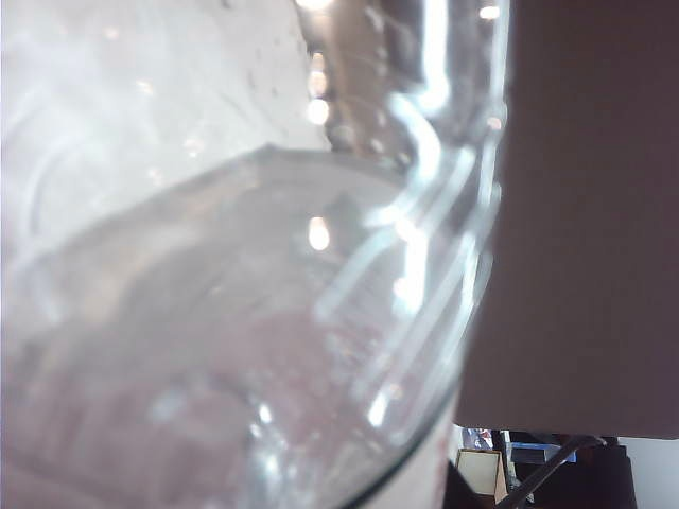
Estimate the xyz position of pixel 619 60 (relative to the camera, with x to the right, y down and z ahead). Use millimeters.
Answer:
(254, -179, 450)

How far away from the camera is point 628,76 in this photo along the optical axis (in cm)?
45.4

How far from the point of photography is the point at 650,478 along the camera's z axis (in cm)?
230.5

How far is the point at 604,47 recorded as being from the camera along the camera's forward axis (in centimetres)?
44.9

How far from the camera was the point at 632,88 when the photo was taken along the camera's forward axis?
0.457 m

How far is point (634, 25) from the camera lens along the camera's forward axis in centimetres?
43.4

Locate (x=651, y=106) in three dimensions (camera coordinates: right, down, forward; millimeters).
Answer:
(291, -139, 460)

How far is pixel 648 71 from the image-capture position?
44.6 centimetres

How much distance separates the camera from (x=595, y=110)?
0.476m

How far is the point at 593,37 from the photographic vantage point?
448mm

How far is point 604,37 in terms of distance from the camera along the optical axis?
1.461 ft
